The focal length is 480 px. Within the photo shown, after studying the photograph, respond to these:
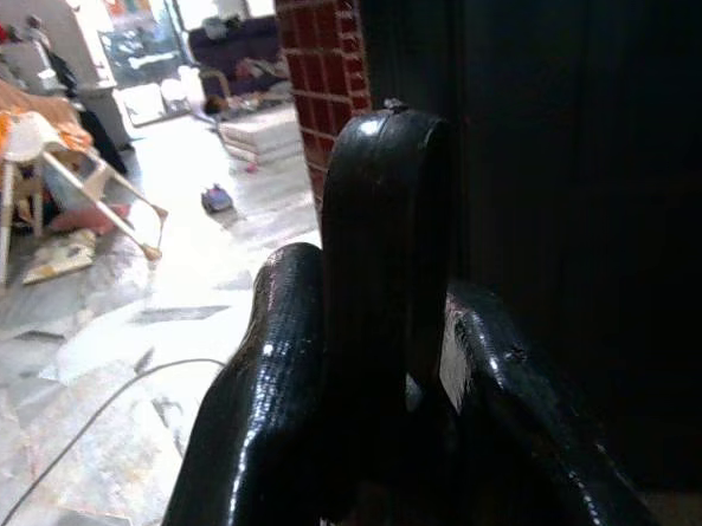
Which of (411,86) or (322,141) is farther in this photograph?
(322,141)

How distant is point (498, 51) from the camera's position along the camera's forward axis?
1.686 feet

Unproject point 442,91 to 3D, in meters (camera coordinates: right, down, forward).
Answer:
(0.100, -0.189, 0.531)

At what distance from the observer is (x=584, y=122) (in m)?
0.546

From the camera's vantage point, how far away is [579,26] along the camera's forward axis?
19.55 inches

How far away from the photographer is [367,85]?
0.498 metres

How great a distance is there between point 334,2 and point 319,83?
10.3 cm

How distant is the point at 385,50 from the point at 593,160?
0.279 metres

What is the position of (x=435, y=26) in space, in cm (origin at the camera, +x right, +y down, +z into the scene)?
(8.6, -24.4, 49.7)

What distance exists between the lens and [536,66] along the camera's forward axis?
519 mm

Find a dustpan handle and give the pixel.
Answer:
[384, 278]

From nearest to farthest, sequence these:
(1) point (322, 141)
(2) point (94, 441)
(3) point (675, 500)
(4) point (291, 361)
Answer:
(4) point (291, 361), (1) point (322, 141), (3) point (675, 500), (2) point (94, 441)

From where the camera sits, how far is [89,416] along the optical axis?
47.62 inches

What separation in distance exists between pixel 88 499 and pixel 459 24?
1122 mm

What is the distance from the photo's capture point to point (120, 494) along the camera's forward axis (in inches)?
39.42

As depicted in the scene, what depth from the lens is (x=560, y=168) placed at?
576 mm

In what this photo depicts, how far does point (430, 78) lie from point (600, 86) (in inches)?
7.33

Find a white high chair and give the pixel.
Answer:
(29, 158)

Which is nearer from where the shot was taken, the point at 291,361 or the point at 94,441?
the point at 291,361
